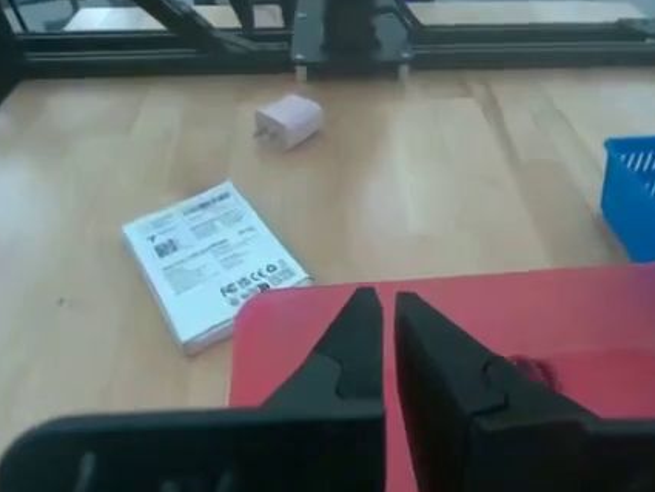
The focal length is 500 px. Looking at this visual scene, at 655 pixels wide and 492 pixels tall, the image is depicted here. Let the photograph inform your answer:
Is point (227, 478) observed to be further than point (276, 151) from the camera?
No

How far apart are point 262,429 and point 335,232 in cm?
33.2

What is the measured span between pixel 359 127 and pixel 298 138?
0.063 meters

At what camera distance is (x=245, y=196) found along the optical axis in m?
0.396

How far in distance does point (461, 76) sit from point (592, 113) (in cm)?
13.7

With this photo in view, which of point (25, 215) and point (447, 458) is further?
point (25, 215)

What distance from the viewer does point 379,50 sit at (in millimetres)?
509

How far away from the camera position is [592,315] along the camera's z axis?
0.880 feet

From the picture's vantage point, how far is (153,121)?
472 millimetres

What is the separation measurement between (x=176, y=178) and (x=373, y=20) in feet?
0.845

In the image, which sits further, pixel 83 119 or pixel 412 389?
pixel 83 119

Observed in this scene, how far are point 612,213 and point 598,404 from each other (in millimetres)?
151

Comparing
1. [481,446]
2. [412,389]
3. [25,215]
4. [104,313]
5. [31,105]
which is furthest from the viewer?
[31,105]

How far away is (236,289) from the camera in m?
0.313

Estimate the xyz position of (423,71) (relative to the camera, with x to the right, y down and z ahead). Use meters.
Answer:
(0.103, -0.188, 0.531)

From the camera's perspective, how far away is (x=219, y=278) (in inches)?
12.58

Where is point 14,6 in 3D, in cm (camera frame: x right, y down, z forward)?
(-31.3, -24.0, 51.3)

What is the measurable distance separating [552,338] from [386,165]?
0.201 m

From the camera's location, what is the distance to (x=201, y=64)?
52.6cm

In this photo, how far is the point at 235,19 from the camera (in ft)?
1.989

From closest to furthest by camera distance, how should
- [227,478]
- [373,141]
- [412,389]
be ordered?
[227,478]
[412,389]
[373,141]

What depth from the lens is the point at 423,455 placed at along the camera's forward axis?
8.1 cm

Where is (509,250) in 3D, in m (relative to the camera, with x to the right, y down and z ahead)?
(0.130, 0.003, 0.349)
